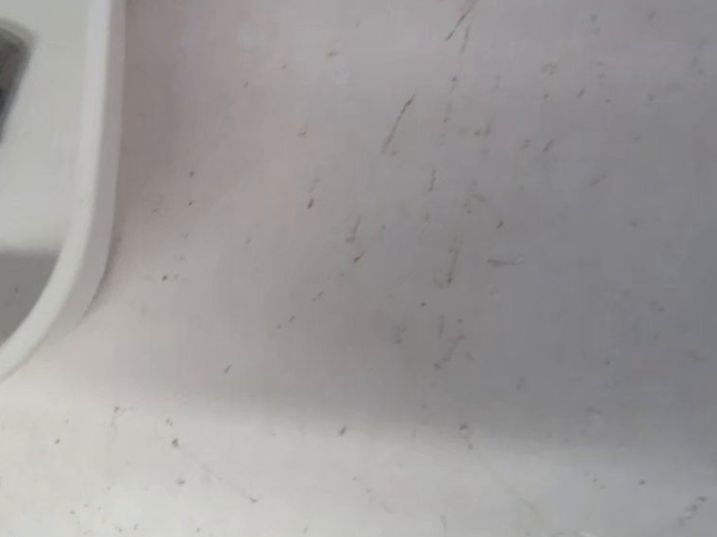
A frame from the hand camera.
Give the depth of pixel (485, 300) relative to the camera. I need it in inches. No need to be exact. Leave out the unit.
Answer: 8
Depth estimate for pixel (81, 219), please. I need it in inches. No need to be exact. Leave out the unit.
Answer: 5
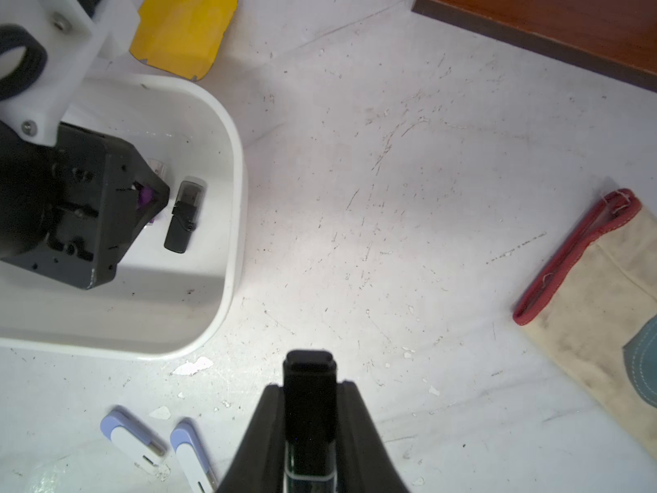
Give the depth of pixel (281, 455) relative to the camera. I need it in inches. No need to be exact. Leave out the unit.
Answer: 3
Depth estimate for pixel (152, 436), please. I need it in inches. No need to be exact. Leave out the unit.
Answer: 9
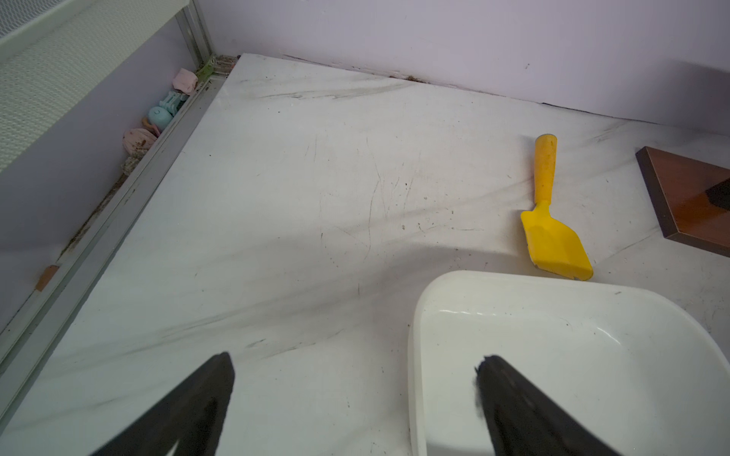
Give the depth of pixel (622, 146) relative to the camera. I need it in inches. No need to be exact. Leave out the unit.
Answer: 16
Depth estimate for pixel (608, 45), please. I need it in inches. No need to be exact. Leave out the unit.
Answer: 14
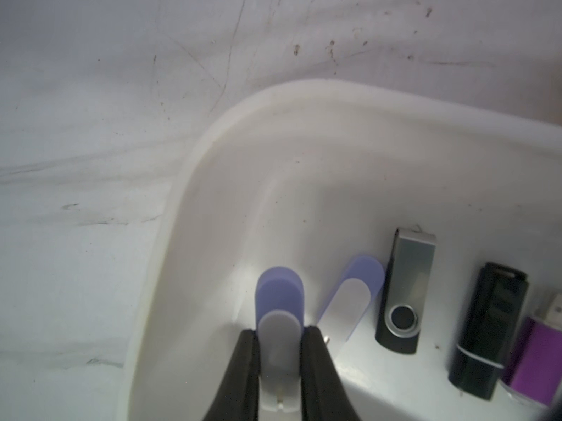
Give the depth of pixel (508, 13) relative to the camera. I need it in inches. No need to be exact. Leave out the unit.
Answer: 5
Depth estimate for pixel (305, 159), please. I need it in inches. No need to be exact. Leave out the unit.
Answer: 5
